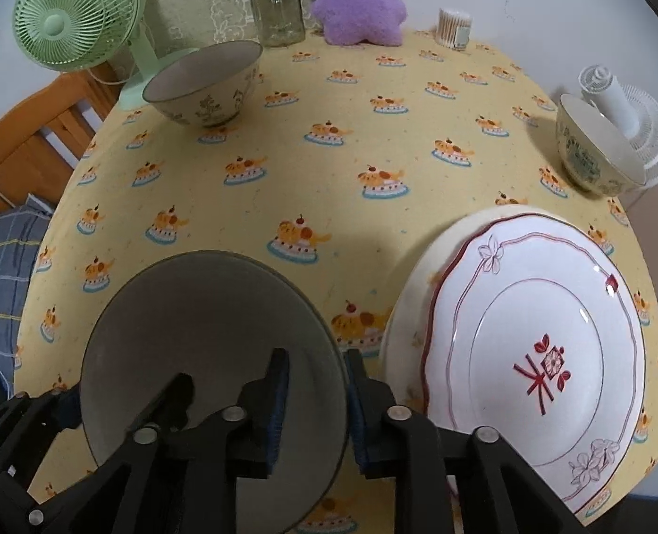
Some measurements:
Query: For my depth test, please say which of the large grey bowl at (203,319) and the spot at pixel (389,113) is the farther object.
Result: That would be the spot at pixel (389,113).
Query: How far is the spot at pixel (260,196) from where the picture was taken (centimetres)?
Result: The spot at pixel (260,196) sits about 22.1 centimetres away.
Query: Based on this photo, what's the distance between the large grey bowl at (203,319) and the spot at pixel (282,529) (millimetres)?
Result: My estimate is 102 millimetres.
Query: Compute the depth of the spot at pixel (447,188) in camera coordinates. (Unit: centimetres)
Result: 21.7 centimetres.
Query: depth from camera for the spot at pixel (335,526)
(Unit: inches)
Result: Somewhere near 4.7 inches.
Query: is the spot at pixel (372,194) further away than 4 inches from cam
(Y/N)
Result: Y
